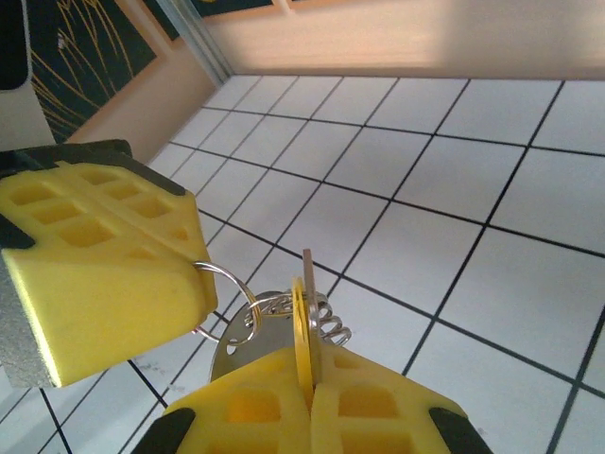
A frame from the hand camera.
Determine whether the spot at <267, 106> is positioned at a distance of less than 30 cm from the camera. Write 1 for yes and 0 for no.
0
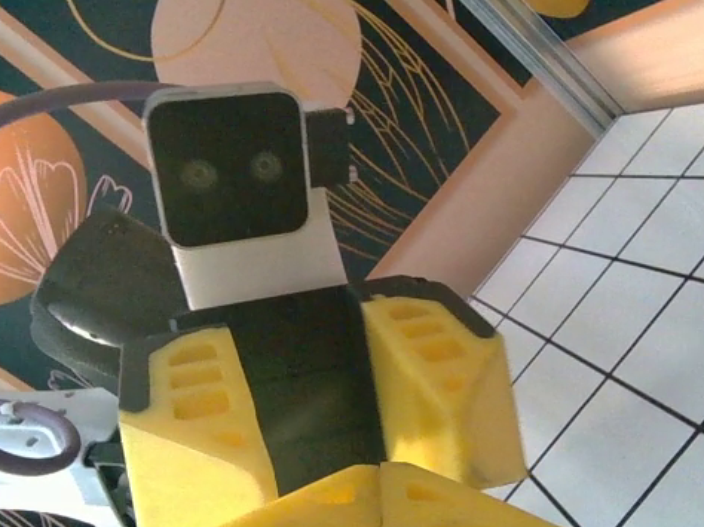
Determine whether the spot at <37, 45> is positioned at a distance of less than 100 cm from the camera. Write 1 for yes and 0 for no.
1
